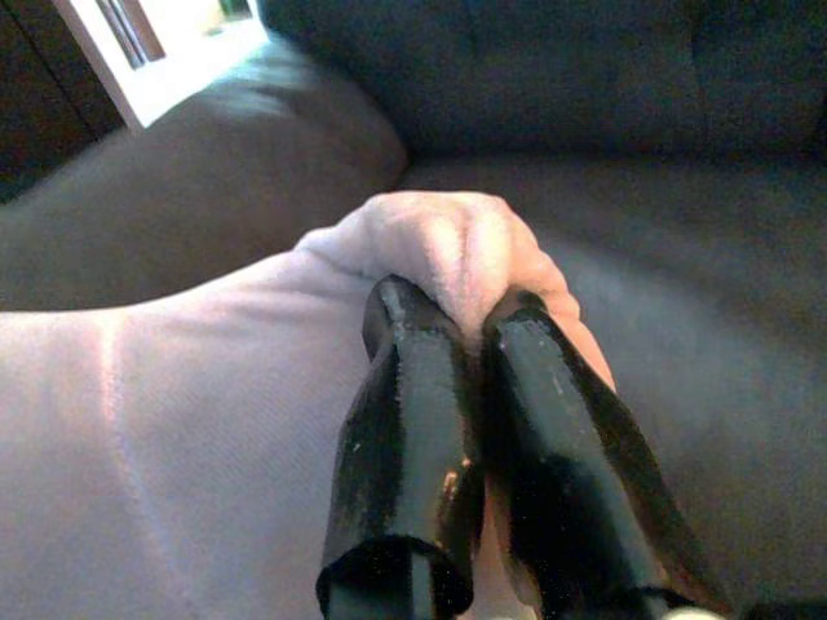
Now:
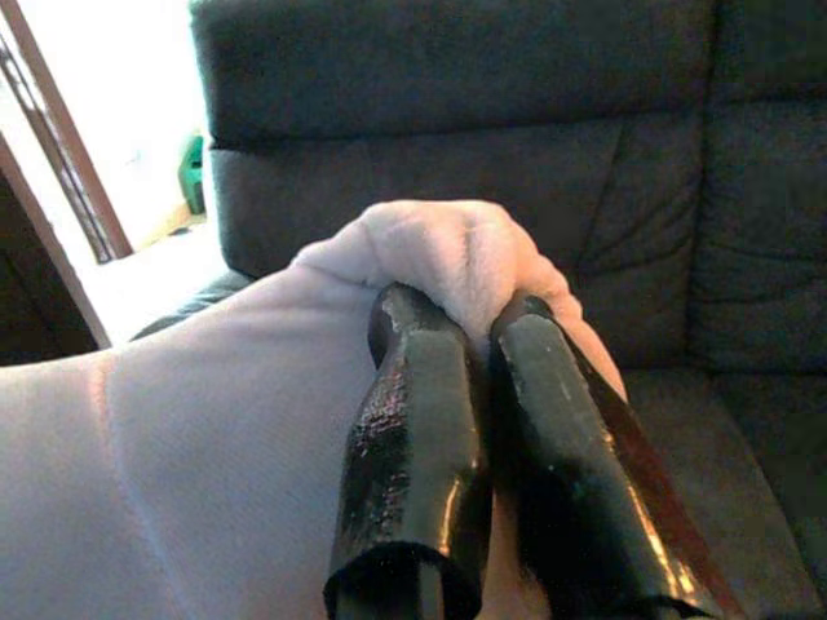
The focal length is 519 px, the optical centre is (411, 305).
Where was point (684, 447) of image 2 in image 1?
[802, 240]
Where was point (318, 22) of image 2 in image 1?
out of view
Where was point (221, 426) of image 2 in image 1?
moved
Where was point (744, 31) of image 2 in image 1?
out of view
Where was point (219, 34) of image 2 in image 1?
out of view
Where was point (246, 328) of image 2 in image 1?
moved
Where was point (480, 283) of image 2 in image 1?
moved
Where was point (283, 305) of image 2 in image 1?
moved
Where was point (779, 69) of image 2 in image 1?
out of view
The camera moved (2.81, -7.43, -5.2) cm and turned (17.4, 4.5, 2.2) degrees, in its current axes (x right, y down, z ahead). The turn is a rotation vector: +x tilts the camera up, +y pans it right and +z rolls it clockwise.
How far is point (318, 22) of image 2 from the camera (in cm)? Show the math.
In image 1: out of view, so can't triangulate
Depth ≈ 63.3 cm
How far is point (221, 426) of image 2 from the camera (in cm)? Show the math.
In image 1: it moved, so can't triangulate
Depth ≈ 10.0 cm
